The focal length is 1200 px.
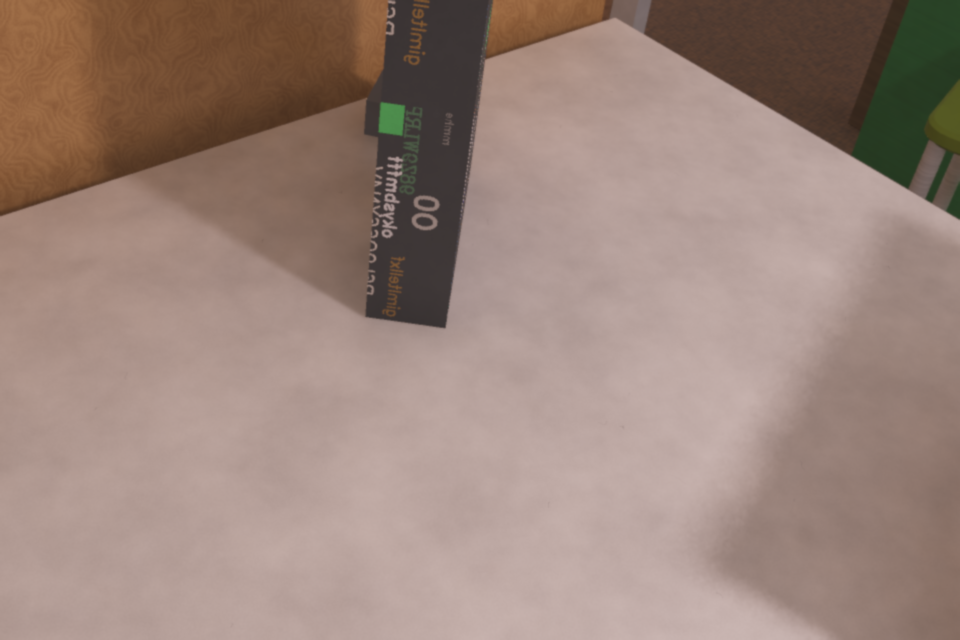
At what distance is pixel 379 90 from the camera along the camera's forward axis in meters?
0.935

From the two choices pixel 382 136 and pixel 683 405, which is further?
pixel 683 405

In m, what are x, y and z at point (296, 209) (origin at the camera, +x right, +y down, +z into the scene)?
(-0.131, -0.079, 0.857)

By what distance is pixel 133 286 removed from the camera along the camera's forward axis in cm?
77.4

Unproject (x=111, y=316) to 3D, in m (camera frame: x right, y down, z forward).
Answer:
(-0.230, -0.002, 0.750)

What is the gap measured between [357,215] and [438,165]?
0.175 m

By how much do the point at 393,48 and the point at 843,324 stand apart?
37.9 centimetres

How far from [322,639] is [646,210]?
0.446 m

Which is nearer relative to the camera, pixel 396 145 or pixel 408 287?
pixel 396 145

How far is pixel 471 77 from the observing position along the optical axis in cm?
65.9

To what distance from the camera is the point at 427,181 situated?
0.705m

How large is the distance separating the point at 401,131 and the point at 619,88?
0.408 metres

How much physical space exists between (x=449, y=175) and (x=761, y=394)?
0.246 meters

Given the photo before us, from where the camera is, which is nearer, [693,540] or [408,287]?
[693,540]

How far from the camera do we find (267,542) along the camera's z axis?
63.3 cm

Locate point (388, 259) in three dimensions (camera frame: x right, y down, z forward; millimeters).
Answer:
(-57, -37, 745)

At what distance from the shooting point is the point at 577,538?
0.659 m

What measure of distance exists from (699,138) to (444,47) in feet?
1.320

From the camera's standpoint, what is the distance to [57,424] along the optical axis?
67.8cm

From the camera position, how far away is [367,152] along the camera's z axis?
0.923 m

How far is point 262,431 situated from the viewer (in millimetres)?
692
